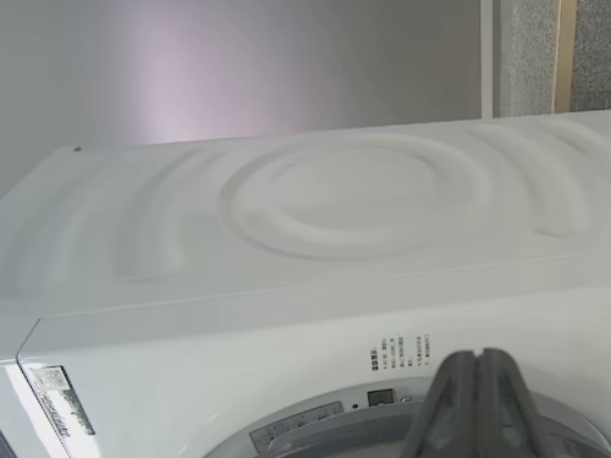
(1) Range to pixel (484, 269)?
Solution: Approximately 464 millimetres
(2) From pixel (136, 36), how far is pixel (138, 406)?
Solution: Approximately 988 millimetres
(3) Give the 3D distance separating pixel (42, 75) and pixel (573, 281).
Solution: Approximately 1187 millimetres
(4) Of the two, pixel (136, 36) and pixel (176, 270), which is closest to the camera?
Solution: Pixel (176, 270)
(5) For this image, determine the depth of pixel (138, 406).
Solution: Approximately 478 millimetres
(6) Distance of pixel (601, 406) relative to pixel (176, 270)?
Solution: Approximately 378 millimetres
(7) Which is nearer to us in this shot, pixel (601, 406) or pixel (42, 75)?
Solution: Pixel (601, 406)
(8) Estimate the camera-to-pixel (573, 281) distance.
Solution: Approximately 434 millimetres
